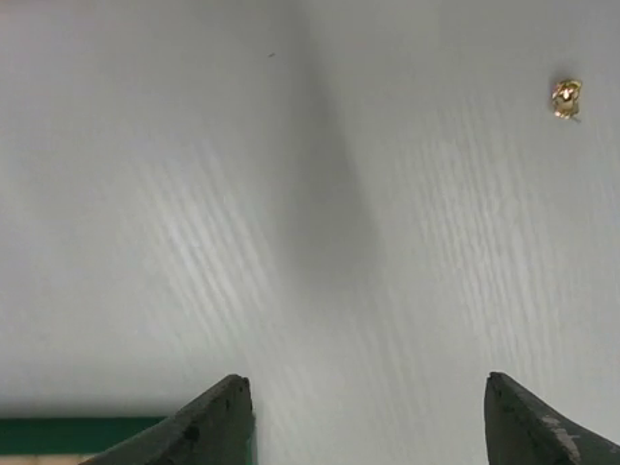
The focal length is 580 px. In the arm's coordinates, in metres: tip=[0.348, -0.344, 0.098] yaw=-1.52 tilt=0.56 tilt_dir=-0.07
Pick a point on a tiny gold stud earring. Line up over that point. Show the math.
Tiny gold stud earring: at (568, 89)
Spot straight below the gripper: (351, 292)
Error right in the image ≈ 0.078 m
Error up in the image ≈ 0.073 m
Image right, in the arm's axes = (cos(yaw), sin(yaw)) = (cos(-1.52), sin(-1.52)) = (0.051, -0.999)
Image up, in the arm's axes = (-sin(yaw), cos(yaw)) = (0.999, 0.051)
Move = error right · image right + error up · image up = 0.078 · (0.051, -0.999) + 0.073 · (0.999, 0.051) = (0.077, -0.074) m
New position = tip + move = (0.348, -0.344) + (0.077, -0.074) = (0.425, -0.418) m
Length of the move = √(0.077² + (-0.074)²) = 0.107 m
Already lined up (within 0.02 m)? 0.107 ≥ 0.02, so no
